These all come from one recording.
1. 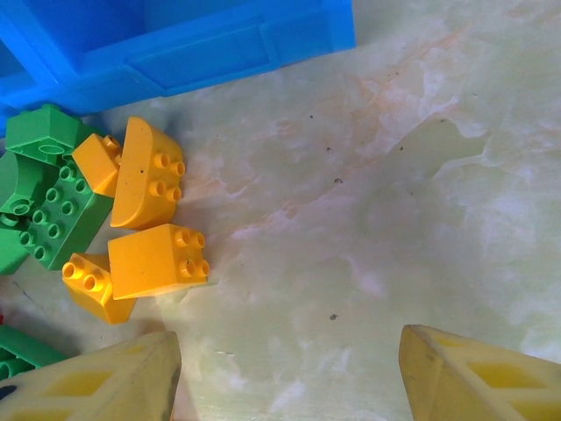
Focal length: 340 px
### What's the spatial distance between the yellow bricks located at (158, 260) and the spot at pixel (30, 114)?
Approx. 4.5 inches

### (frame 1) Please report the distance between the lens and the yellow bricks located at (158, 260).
Approx. 6.8 inches

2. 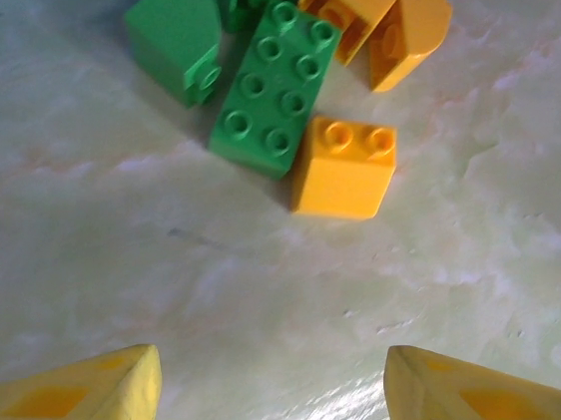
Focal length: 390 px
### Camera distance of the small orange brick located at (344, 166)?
Approx. 5.5 inches

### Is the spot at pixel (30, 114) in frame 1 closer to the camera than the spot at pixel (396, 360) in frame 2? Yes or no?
No

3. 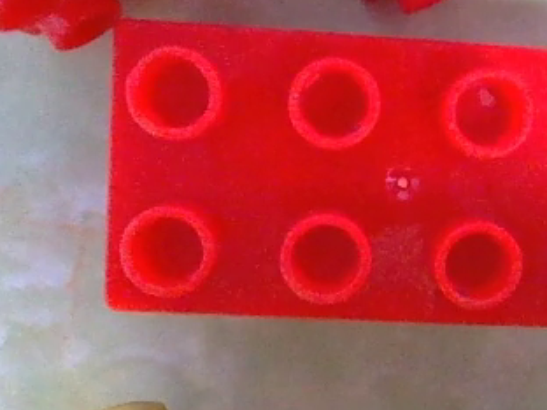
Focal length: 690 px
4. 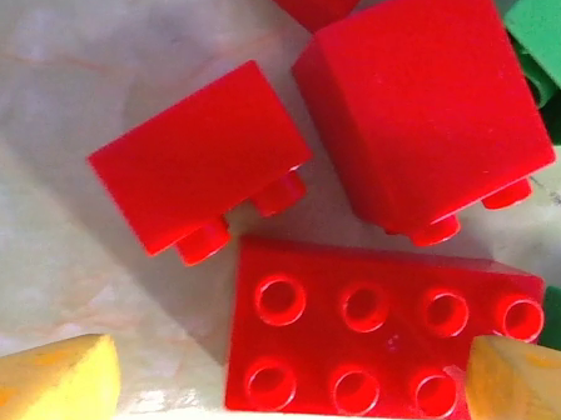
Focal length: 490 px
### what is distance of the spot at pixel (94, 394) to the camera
Approx. 3.4 inches

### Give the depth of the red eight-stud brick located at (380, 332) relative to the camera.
Approx. 3.8 inches

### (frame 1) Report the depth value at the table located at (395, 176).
Approx. 7.1 inches

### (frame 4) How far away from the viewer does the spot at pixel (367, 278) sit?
Approx. 3.7 inches

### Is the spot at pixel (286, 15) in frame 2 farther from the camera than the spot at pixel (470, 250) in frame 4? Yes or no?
Yes

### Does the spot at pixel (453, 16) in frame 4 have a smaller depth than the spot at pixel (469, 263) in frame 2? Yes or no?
Yes

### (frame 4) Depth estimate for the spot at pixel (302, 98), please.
Approx. 4.4 inches

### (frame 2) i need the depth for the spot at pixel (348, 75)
Approx. 7.0 inches

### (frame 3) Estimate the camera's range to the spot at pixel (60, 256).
Approx. 3.9 inches

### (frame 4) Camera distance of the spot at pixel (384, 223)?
Approx. 3.7 inches

